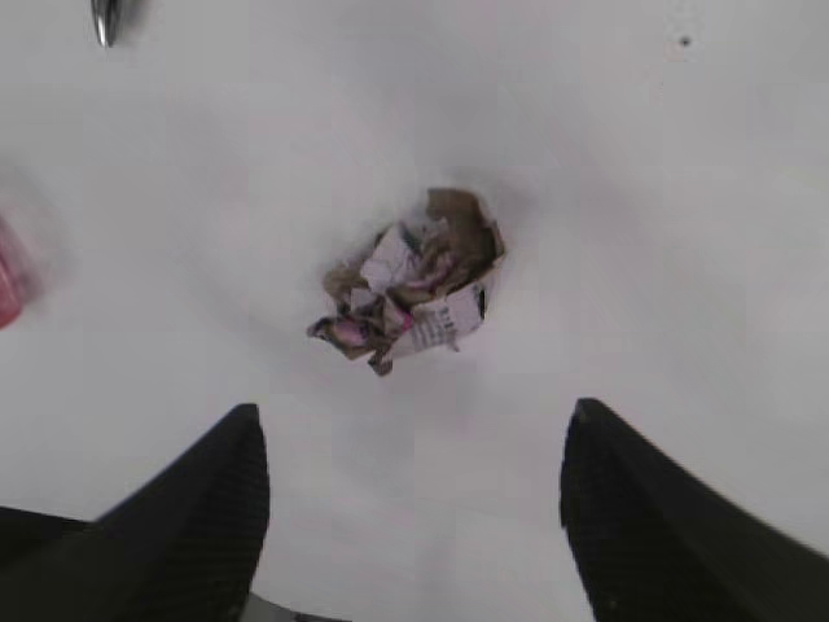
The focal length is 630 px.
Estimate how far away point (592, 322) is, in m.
0.184
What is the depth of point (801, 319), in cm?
18.3
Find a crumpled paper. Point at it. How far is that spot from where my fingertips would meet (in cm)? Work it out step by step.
Where the fingertips would meet: pixel (411, 420), depth ≈ 12.1 cm
Crumpled paper: pixel (412, 289), depth ≈ 15.6 cm
Ahead = object depth - fingertip depth = 15.6 - 12.1 = 3.5 cm
Right of the fingertips ≈ 0.0 cm
Down from the fingertips ≈ -2.5 cm
Distance = sqrt(ahead^2 + right^2 + down^2) = sqrt(3.5^2 + 0.0^2 + (-2.5)^2) = 4.3 cm
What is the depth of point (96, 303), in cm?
18.3
